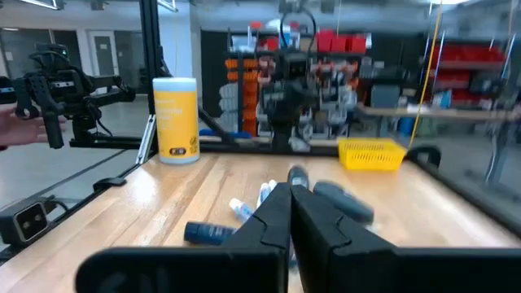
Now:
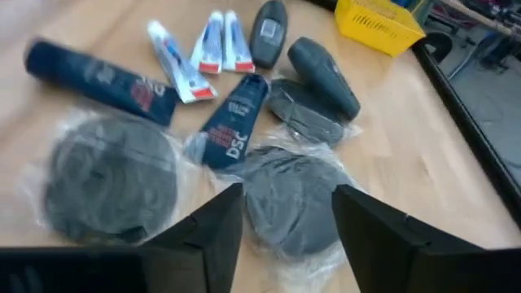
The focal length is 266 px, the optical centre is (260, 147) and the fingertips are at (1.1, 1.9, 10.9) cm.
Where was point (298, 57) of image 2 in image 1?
[319, 192]
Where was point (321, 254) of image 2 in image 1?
out of view
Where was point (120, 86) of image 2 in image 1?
[225, 236]
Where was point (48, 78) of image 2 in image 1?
[192, 240]
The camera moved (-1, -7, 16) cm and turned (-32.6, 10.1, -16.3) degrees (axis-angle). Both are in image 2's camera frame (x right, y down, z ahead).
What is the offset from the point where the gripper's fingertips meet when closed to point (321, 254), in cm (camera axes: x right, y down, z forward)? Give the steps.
In image 1: out of view, so can't triangulate
Depth ≈ 19.6 cm
Right of the camera = (x − centre x) × depth / focal length = (321 − 260) × 19.6 / 266 = 4.5 cm
Down from the camera = (y − centre y) × depth / focal length = (254 − 147) × 19.6 / 266 = 7.9 cm
Offset = (right, down, depth) − fingertips = (4.5, 7.9, 19.6) − (1.1, 1.9, 10.9) = (3.4, 6.0, 8.7) cm
Would closing now pinch that exact spot? no
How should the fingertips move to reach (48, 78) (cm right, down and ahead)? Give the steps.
In image 1: (192, 240)
Lens distortion: small
With the camera's turn undone = (192, 240) rotated by (32.6, -10.1, 16.3) degrees = (137, 55)
Parallax in x = 137 − 48 = 89 px
Pixels from centre = 137 − 260 = -123 px
Depth = (focal length × move right − pixels from centre × move ahead) / parallax = (266 × (-1) − (-123) × 16) / 89 = (-266 − (-1968)) / 89 = 1702 / 89 = 19.1 cm
Right of the camera ≈ -15.5 cm
Down from the camera ≈ -5.0 cm
Offset = (right, down, depth) − fingertips = (-15.5, -5.0, 19.1) − (1.1, 1.9, 10.9) = (-16.6, -6.9, 8.2) cm
Would closing now pinch that exact spot? no
